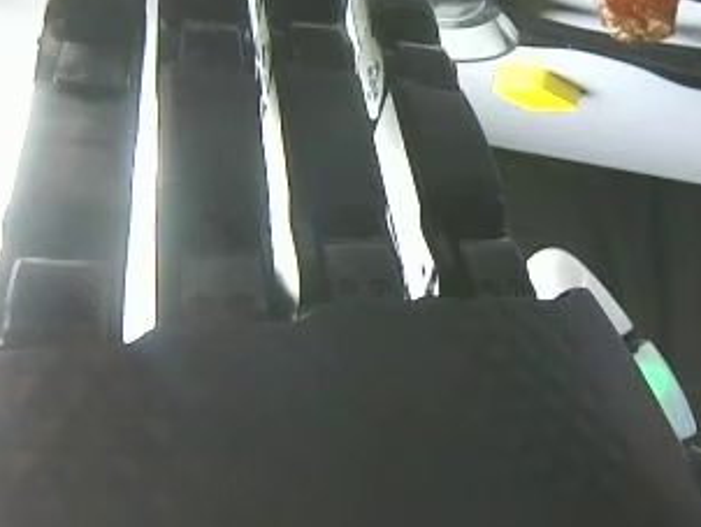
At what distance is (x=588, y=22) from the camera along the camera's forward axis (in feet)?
1.312

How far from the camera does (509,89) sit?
0.543m

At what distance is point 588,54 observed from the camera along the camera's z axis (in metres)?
0.452

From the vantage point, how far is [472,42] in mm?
423
